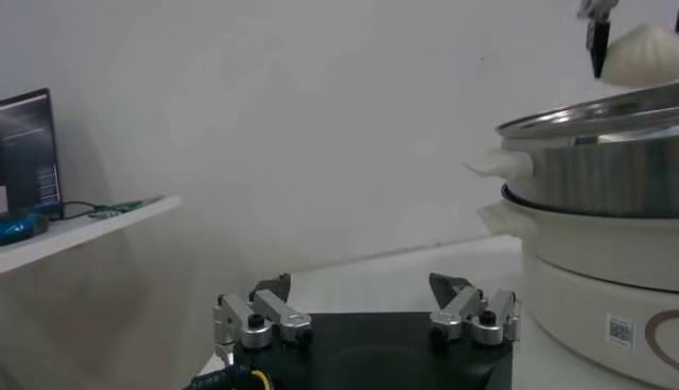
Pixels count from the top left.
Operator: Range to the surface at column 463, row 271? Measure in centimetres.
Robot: about 54.9 centimetres
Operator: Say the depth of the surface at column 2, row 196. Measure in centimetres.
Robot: about 67.8 centimetres
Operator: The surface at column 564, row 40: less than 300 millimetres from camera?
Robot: no
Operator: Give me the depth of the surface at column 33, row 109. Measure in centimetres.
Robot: about 66.9 centimetres
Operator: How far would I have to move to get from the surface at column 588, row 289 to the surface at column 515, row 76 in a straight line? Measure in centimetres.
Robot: about 43.8 centimetres
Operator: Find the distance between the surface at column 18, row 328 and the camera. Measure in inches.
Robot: about 33.3 inches
